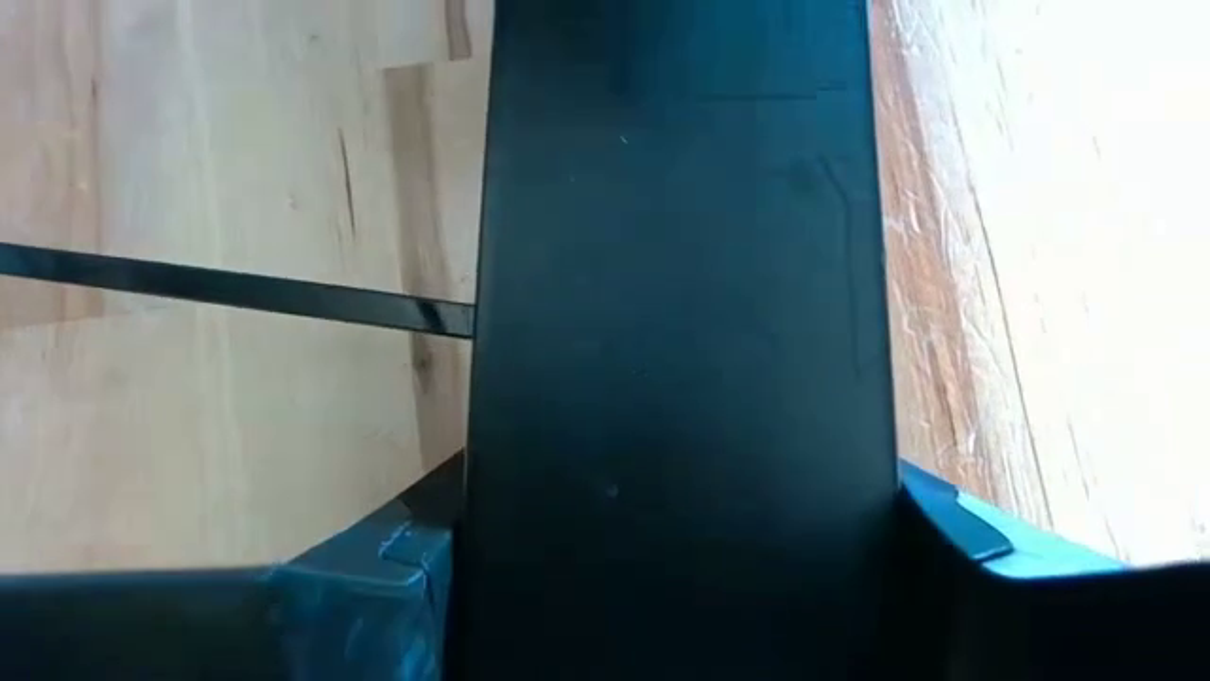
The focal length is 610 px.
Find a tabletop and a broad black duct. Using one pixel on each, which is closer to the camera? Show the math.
Tabletop: pixel (210, 173), depth ≈ 13.0 cm
Broad black duct: pixel (681, 322), depth ≈ 7.1 cm
Depths: 7.1 < 13.0
Closer: broad black duct
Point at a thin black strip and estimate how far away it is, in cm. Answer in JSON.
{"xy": [229, 290], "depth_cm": 12.8}
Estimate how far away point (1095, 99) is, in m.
0.14
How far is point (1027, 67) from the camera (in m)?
0.14
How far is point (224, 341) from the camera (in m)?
0.13
